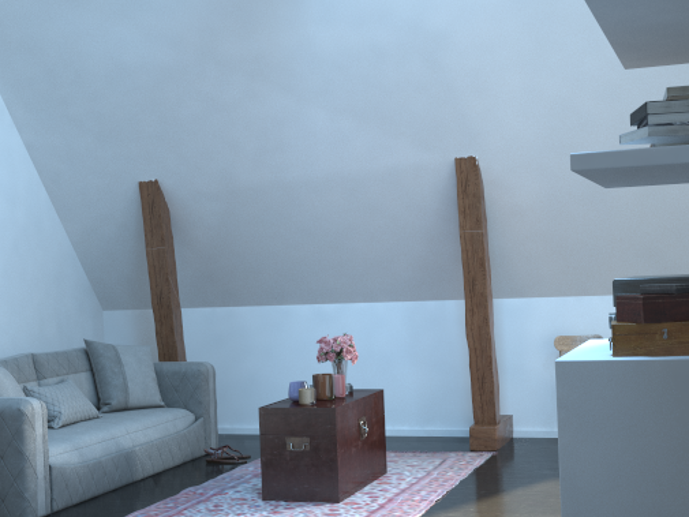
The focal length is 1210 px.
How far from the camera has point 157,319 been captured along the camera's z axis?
27.8ft

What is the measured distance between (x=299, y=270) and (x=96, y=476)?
2568 millimetres

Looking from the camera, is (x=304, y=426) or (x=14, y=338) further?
(x=14, y=338)

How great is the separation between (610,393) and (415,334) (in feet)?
17.2

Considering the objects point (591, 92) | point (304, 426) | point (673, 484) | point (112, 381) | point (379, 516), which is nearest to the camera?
point (673, 484)

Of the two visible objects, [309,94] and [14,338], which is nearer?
[309,94]

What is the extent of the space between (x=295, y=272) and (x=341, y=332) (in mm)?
556

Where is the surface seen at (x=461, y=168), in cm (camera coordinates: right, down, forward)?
(73, -56, 768)

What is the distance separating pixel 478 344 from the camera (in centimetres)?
784

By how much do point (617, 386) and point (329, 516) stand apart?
9.20 feet

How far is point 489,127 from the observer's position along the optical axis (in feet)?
24.6

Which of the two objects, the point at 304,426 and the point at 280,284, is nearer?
the point at 304,426

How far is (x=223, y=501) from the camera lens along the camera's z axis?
6318 millimetres

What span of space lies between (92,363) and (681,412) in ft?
16.9

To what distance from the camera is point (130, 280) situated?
9027 millimetres

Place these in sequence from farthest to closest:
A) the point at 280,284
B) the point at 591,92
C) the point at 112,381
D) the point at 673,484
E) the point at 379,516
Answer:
the point at 280,284 → the point at 112,381 → the point at 591,92 → the point at 379,516 → the point at 673,484

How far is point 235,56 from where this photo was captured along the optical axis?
750cm

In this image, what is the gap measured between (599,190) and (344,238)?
5.70 ft

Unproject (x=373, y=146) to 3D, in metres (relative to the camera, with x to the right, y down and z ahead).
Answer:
(0.18, -0.71, 7.75)

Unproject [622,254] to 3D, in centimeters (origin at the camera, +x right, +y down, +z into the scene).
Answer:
(178, -3, 794)

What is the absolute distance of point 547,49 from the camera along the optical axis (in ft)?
23.1

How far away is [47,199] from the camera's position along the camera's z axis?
8.59 metres

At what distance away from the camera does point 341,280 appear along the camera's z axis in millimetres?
8585
